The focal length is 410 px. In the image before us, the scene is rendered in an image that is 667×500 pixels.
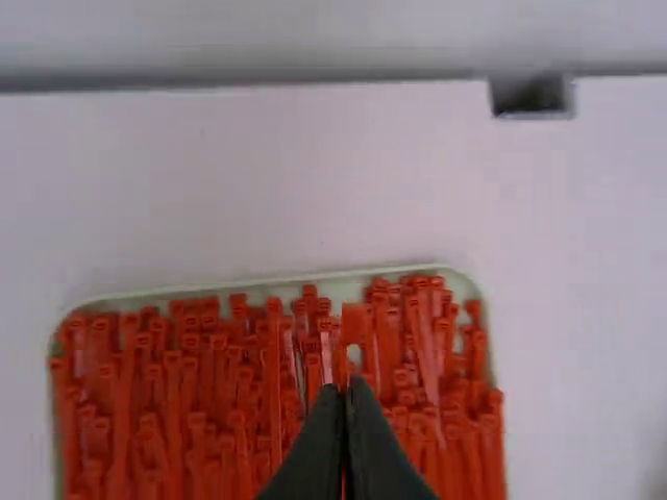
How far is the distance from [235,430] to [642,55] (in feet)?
1.294

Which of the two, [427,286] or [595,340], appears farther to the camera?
[595,340]

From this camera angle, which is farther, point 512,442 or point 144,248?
point 512,442

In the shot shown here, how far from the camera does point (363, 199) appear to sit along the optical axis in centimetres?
27.1

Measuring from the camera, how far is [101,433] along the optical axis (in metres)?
0.224

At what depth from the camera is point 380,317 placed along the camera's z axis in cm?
25.3

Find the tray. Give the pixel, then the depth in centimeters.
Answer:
(260,283), 24.9 centimeters

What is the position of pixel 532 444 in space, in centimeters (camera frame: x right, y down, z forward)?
(12.8, 12.8, 27.2)

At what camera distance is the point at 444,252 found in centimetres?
27.5

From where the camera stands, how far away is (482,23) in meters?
0.255

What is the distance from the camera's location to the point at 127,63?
0.259 meters

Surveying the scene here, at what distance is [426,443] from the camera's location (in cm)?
24.7

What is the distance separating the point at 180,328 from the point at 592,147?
1.022 feet

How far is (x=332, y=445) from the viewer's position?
0.213ft

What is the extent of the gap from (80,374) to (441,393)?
0.696 ft

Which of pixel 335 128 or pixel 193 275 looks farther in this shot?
pixel 335 128

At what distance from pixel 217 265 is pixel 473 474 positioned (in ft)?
0.673

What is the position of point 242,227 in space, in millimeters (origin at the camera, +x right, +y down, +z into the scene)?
(-63, -17, 258)
